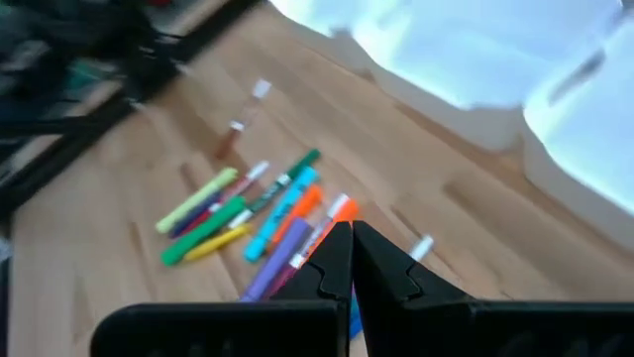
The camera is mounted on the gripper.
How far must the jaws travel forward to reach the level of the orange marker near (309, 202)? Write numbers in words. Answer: Twenty-two centimetres.
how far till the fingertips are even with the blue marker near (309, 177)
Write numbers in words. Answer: Twenty-four centimetres.
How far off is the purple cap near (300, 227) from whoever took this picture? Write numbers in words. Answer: Thirty-three centimetres.
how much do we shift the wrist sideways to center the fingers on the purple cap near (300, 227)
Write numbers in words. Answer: Left by three centimetres.
